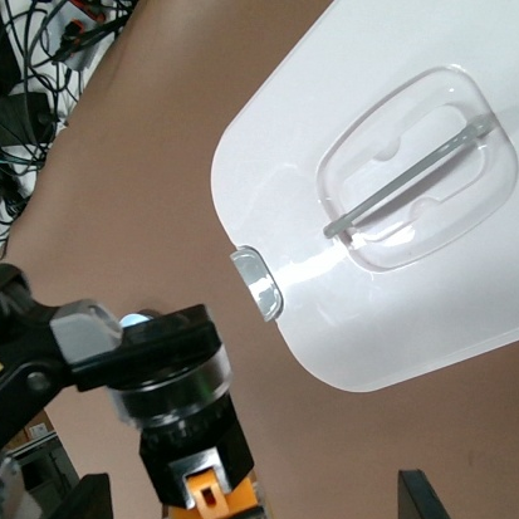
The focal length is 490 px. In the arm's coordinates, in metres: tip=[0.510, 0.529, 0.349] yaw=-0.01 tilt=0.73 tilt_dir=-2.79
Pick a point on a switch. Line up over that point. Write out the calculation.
Switch: pixel (211, 493)
Going straight down, the gripper lands at: (254, 480)
Gap right in the image ≈ 0.012 m (measured in the arm's xy plane; from this camera angle, the point appears left of the landing spot)
Gap up in the image ≈ 0.021 m (measured in the arm's xy plane; from this camera angle, the point appears below the landing spot)
Image right, in the arm's axes = (cos(yaw), sin(yaw)) = (cos(-0.01), sin(-0.01)) = (1.000, -0.010)
Image up, in the arm's axes = (-sin(yaw), cos(yaw)) = (0.010, 1.000)
Move = gap right × image right + gap up × image up = 0.012 × (1.000, -0.010) + 0.021 × (0.010, 1.000) = (0.012, 0.021) m
Target = tip + move = (0.510, 0.529) + (0.012, 0.021) = (0.522, 0.550) m
Distance to move = √(0.012² + 0.021²) = 0.024 m
Lined up to begin with (within 0.02 m)? 0.024 ≥ 0.02, so no
